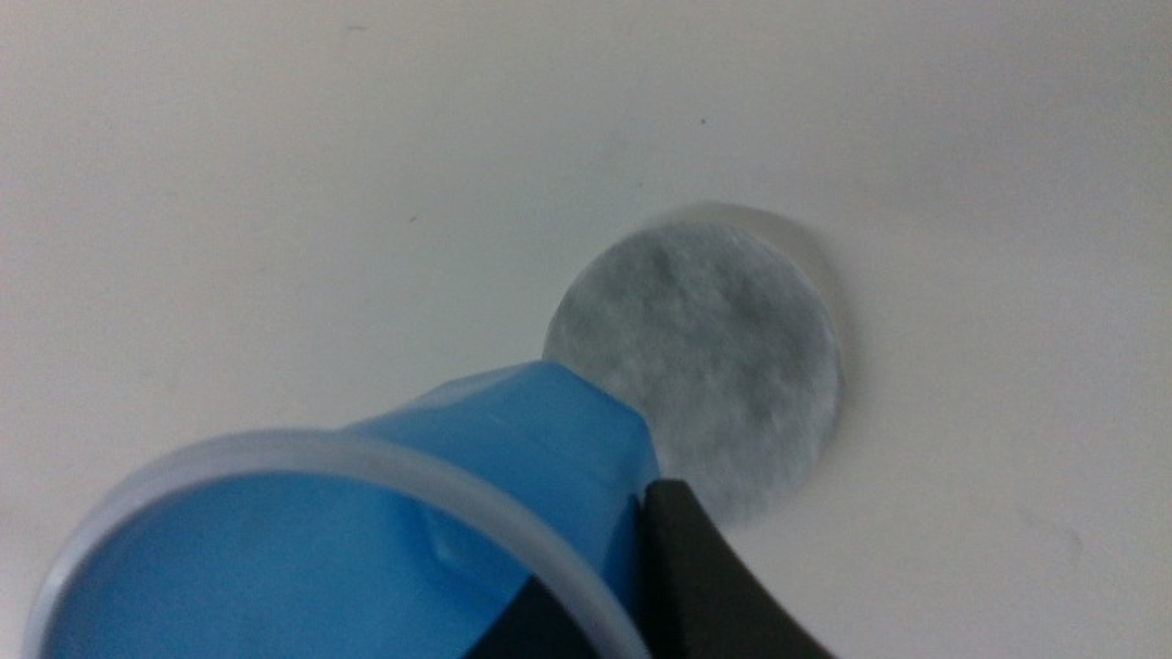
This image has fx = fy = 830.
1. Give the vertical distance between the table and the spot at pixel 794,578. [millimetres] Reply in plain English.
The spot at pixel 794,578 is 0 millimeters above the table.
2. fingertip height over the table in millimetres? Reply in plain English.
The fingertips are 129 millimeters off the table.
